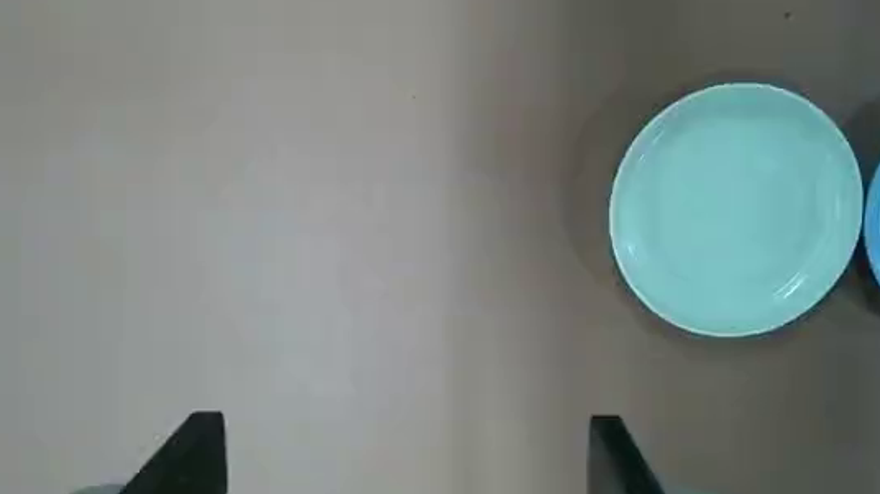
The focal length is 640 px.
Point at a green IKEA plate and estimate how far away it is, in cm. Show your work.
Pixel: (737, 207)
Endpoints: (736, 82), (736, 337)
Size in pixels = 337 - 82 = 255 px
True size: about 20.3 cm
Depth = focal length * true size / size in pixels = 640 * 20.3 / 255 = 50.9 cm
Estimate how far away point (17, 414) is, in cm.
53.6
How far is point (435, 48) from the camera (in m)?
0.499
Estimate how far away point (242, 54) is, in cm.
49.9
